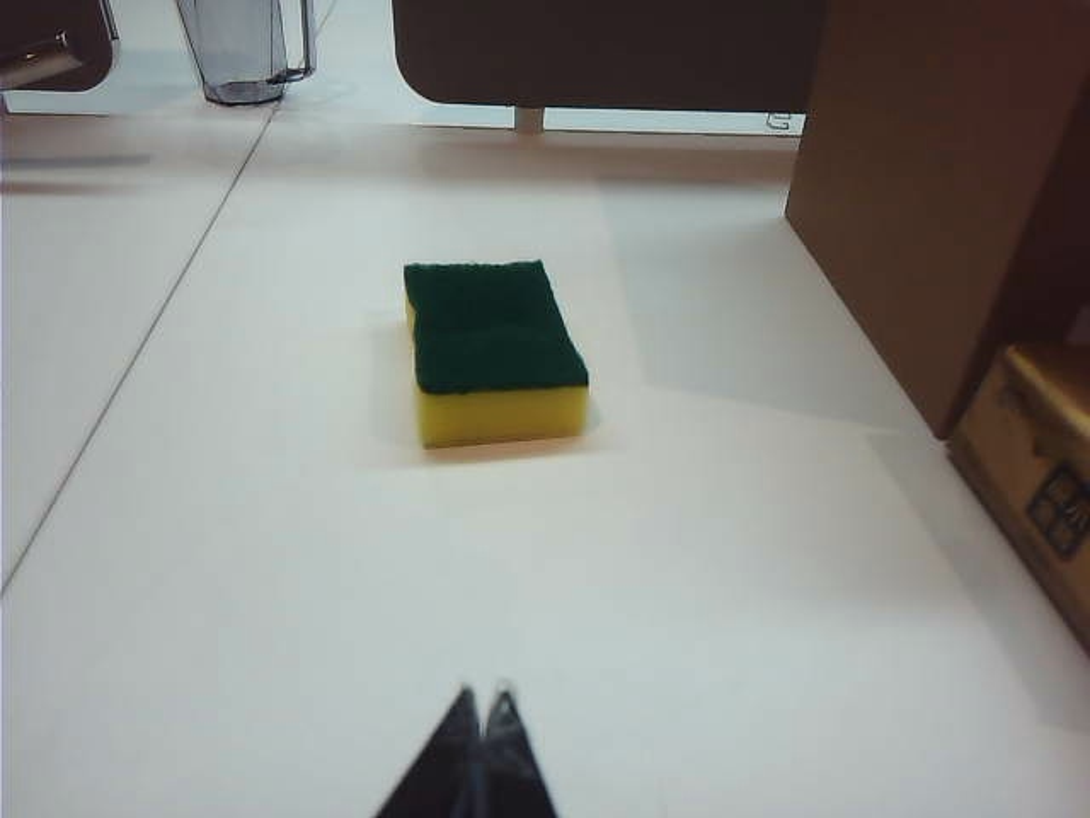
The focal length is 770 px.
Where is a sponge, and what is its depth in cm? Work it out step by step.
Location: (501, 374)
Opposite edges: (416, 356), (570, 342)
Size in pixels = √((570 − 416)² + (356 − 342)²) = 155 px
Physical size ≈ 6.6 cm
Depth = focal length × physical size / size in pixels = 770 × 6.6 / 155 = 32.8 cm
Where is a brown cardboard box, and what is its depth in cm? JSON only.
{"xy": [940, 208], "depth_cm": 33.5}
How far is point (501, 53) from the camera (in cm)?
57.8
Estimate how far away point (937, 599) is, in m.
0.269
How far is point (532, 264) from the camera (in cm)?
38.1
